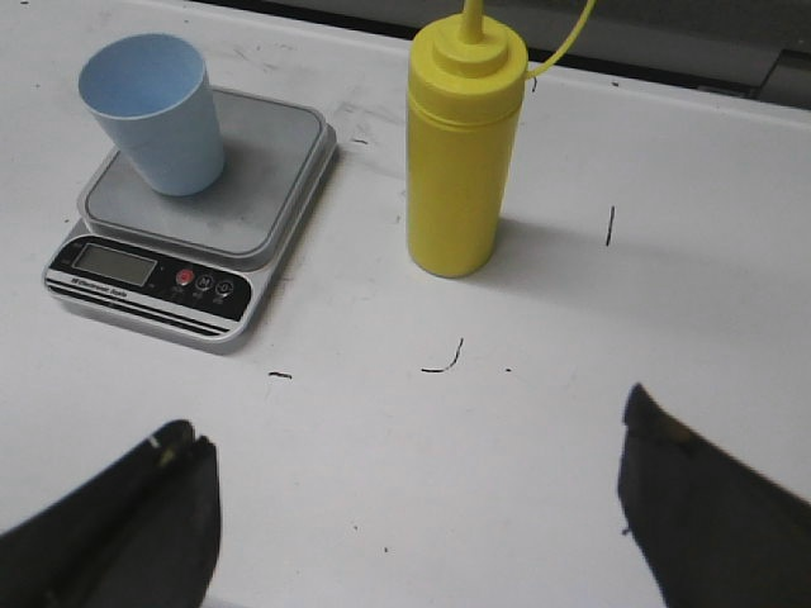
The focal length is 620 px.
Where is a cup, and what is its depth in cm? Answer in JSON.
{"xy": [145, 89], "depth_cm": 40.8}
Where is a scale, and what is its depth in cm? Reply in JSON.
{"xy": [179, 269], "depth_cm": 42.2}
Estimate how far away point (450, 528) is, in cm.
35.5
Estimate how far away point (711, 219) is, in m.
0.47
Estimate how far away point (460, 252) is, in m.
0.42
